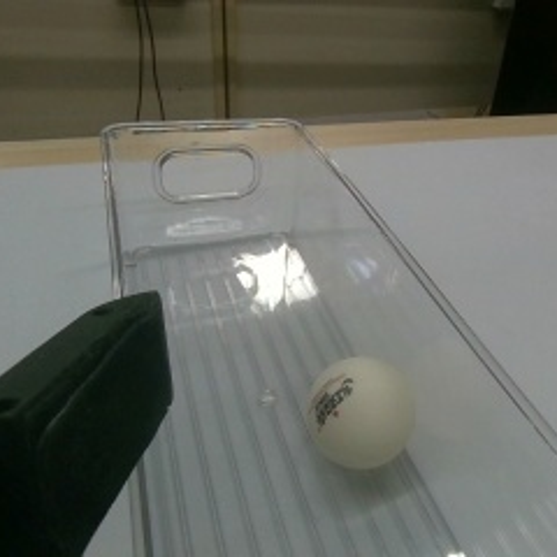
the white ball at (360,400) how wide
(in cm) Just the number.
3.8

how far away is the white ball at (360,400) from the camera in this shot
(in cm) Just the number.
17.4

